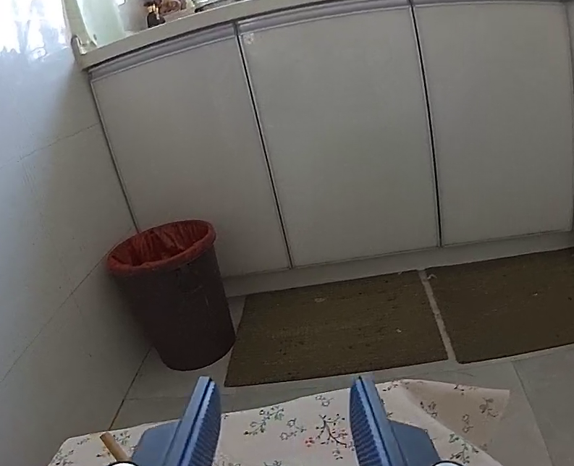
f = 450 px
- The spot at pixel 450,14 or the spot at pixel 309,264, farther from camera?
- The spot at pixel 309,264
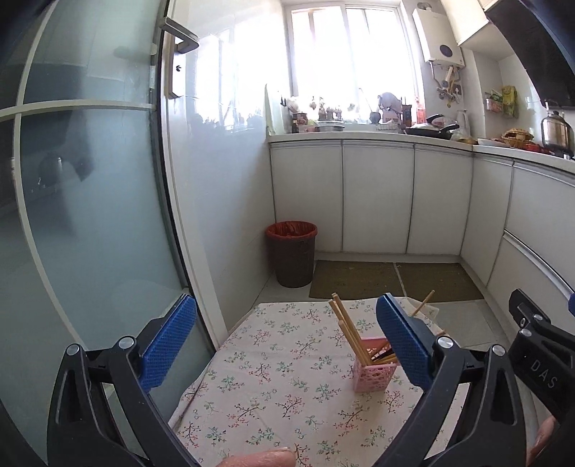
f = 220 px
- The spot at pixel 196,170 or the spot at pixel 427,79, farther from camera?
- The spot at pixel 427,79
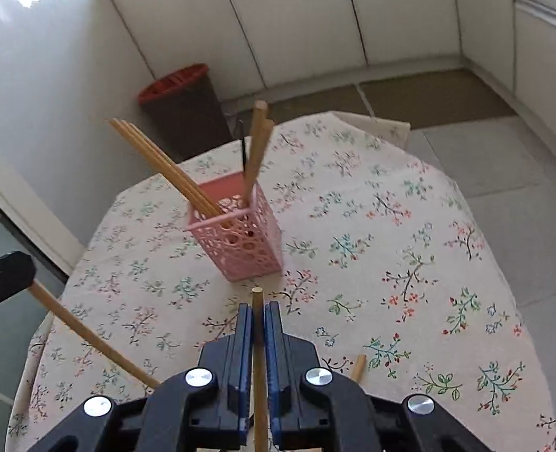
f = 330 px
- The spot at pixel 63,328 or the spot at pixel 522,248, farther from camera?
- The spot at pixel 522,248
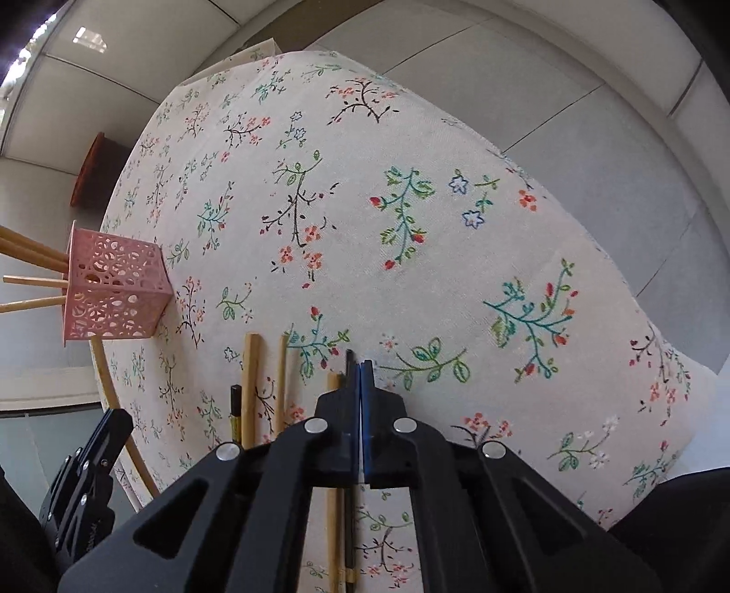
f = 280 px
- The spot at pixel 500,81 or the spot at pixel 556,307, farther from camera?
- The spot at pixel 500,81
